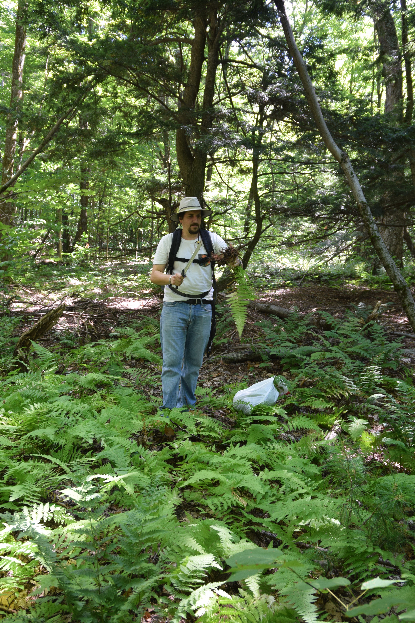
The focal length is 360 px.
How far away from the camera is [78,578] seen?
181cm

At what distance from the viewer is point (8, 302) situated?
7949 mm

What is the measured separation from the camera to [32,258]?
1135cm

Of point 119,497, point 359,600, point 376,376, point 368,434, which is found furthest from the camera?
point 376,376

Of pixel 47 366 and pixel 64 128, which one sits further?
pixel 64 128

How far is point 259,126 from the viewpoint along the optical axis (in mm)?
7128

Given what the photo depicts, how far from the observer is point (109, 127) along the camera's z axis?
60.8 feet

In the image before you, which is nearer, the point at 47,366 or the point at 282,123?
the point at 47,366

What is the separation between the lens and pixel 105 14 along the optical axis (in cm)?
934

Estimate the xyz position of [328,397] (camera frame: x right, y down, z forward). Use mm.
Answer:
(1646, 1171, 4857)

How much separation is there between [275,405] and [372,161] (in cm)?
638

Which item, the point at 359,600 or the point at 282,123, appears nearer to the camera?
the point at 359,600

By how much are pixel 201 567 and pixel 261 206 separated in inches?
350

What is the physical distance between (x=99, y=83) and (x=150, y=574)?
26.8 ft

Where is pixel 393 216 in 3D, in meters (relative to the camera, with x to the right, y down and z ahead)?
(5.69, -2.91, 10.81)

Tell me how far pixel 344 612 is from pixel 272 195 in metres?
9.71

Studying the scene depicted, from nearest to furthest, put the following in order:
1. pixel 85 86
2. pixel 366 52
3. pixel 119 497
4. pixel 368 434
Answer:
pixel 119 497
pixel 368 434
pixel 85 86
pixel 366 52

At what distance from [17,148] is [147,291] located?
670cm

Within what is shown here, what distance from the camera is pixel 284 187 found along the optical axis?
11.0m

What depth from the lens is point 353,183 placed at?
5.02 m

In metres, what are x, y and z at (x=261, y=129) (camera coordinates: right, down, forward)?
(1.08, -3.66, 7.09)

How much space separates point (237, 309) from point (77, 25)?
777 cm

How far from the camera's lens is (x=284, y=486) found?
9.16 feet
